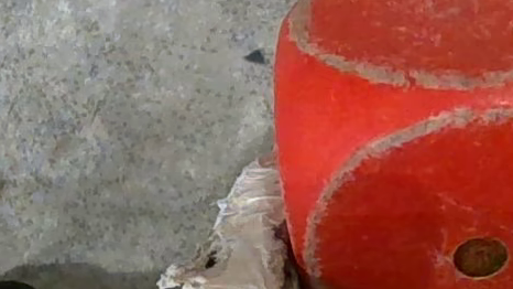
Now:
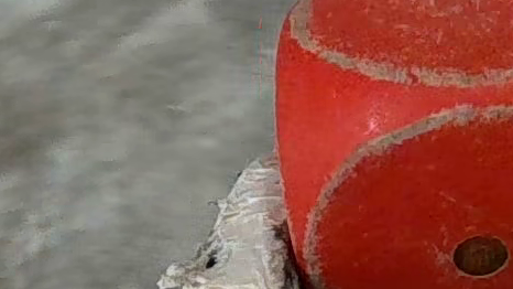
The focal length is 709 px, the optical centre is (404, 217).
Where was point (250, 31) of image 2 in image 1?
out of view
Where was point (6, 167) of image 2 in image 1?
out of view
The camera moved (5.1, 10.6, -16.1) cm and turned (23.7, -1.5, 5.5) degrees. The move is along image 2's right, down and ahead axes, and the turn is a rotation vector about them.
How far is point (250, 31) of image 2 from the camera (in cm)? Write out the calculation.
Match in image 1: out of view, so can't triangulate
Estimated depth ≈ 70.0 cm
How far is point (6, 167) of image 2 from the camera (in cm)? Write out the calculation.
Match in image 1: out of view, so can't triangulate
Estimated depth ≈ 69.2 cm
